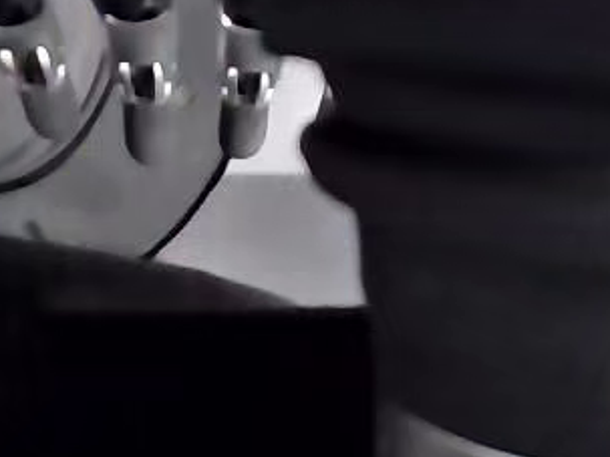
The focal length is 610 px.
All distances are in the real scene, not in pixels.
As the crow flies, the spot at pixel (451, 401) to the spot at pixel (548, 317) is 0.015 m.
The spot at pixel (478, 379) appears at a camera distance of 0.067 m.
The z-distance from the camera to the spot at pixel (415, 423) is 0.073 m.
